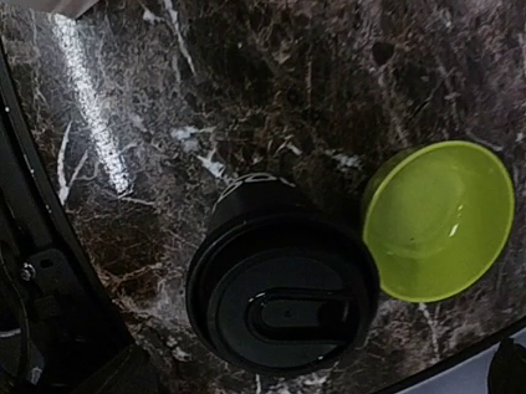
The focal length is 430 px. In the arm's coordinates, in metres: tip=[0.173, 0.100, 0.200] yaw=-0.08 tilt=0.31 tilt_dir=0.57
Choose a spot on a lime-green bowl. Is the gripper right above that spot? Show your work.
Lime-green bowl: pixel (440, 220)
Going straight down, the gripper lands at: (277, 243)
Error right in the image ~ 0.133 m
Error up in the image ~ -0.049 m (measured in the arm's xy plane; from this camera angle, the point appears above the landing spot)
Image right, in the arm's axes = (cos(yaw), sin(yaw)) = (cos(-0.08), sin(-0.08)) = (0.997, -0.080)
Image up, in the arm's axes = (-sin(yaw), cos(yaw)) = (0.080, 0.997)
Move = error right * image right + error up * image up = 0.133 * (0.997, -0.080) + (-0.049) * (0.080, 0.997) = (0.129, -0.059) m
Goal = tip + move = (0.173, 0.100) + (0.129, -0.059) = (0.302, 0.041) m
Length of the move = sqrt(0.129**2 + (-0.059)**2) = 0.142 m
Lined up (within 0.02 m)? 0.142 >= 0.02, so no
